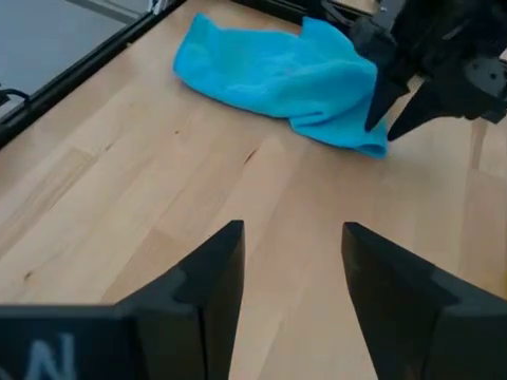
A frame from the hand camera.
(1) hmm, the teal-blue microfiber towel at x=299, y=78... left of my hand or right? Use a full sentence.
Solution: To line up with the teal-blue microfiber towel at x=299, y=78, the gripper must shift right.
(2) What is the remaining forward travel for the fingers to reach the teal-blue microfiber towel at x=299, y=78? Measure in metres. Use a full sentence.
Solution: Measured along the approach axis, the fingertips are short of the teal-blue microfiber towel at x=299, y=78 by 0.339 m.
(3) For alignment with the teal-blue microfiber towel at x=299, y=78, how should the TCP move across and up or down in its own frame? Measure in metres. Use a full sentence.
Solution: Aligning the claw with the teal-blue microfiber towel at x=299, y=78 in gripper coordinates takes 0.034 m to the right and 0.037 m up.
